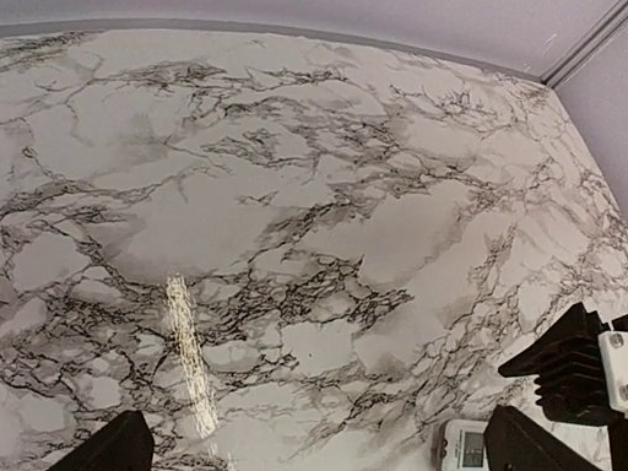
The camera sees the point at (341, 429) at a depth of 0.278 m.
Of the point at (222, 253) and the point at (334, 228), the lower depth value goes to the point at (222, 253).
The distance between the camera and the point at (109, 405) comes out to 0.227 m.
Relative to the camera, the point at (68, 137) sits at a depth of 0.289 m.
